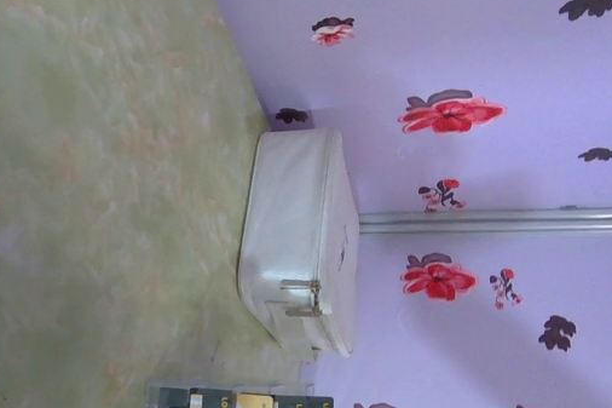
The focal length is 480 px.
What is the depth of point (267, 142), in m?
0.559
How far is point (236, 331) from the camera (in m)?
0.503
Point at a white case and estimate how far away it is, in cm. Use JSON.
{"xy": [300, 237], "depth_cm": 48.9}
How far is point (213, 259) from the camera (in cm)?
44.5
